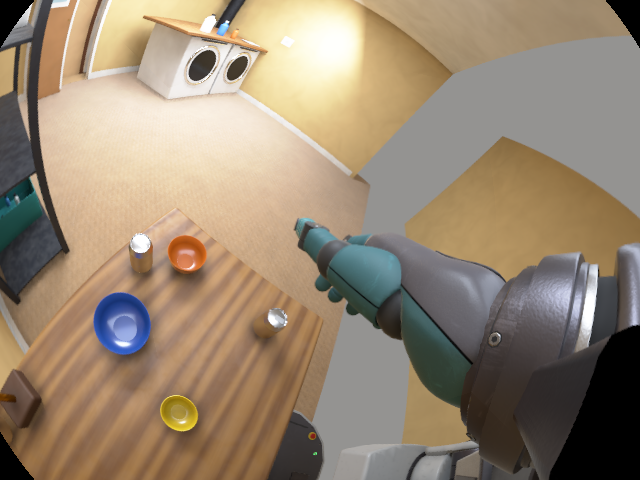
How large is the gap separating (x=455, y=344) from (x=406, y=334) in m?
0.020

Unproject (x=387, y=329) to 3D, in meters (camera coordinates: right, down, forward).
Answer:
(0.025, 0.034, 0.077)

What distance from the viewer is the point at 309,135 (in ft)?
12.475

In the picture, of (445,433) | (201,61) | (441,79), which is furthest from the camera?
(441,79)

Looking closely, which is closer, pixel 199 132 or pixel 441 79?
pixel 199 132

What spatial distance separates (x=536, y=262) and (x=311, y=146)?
3.807 m

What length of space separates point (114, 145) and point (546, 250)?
4.116m

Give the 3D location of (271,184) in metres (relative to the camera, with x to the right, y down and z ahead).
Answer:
(-0.546, -0.625, 2.440)

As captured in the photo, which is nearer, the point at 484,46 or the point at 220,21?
the point at 484,46

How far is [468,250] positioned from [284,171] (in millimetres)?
2526

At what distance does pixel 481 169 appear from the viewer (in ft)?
9.717

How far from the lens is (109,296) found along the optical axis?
0.997 feet

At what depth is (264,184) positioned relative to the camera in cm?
236.3

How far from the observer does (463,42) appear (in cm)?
141.0

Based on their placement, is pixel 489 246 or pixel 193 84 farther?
pixel 193 84

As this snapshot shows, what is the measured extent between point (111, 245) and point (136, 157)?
3.147ft

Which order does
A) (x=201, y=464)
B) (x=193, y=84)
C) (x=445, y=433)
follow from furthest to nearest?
1. (x=193, y=84)
2. (x=445, y=433)
3. (x=201, y=464)

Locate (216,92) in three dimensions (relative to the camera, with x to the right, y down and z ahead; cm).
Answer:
(-178.9, -254.9, 301.6)

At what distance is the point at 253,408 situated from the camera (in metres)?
0.399

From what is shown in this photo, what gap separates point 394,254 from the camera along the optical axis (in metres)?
0.095

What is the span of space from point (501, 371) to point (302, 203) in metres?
2.601

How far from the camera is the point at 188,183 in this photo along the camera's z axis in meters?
1.715

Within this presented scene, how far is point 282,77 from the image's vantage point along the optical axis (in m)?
3.258
